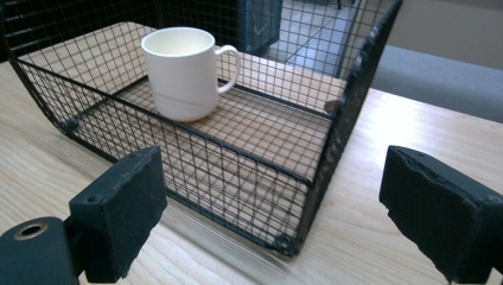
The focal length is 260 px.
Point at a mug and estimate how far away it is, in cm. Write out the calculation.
Position in the image: (173, 42)
Edges: (185, 27), (205, 115)
Size in pixels = sqrt((205 - 185)^2 + (115 - 27)^2) = 90 px
True size ≈ 11.4 cm
Depth = focal length * true size / size in pixels = 260 * 11.4 / 90 = 32.9 cm
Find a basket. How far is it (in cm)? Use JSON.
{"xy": [295, 97], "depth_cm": 38.7}
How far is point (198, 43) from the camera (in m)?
0.33
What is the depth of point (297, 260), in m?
0.21
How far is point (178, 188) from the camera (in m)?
0.26
